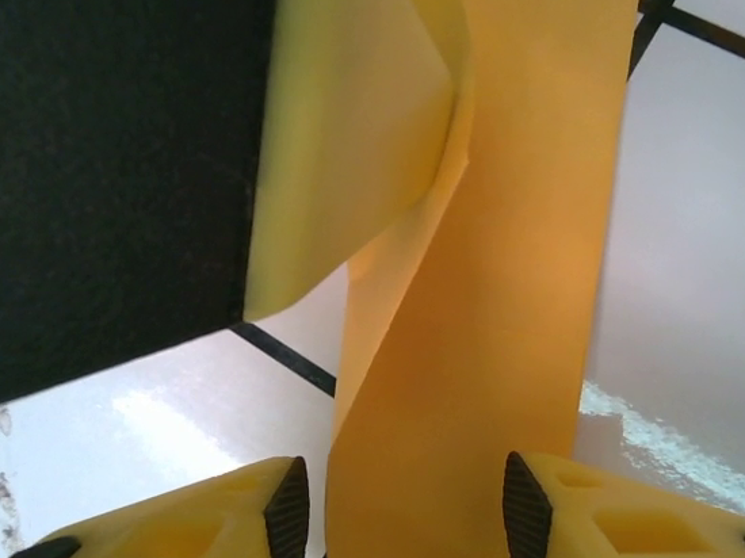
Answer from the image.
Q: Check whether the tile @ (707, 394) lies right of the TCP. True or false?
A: true
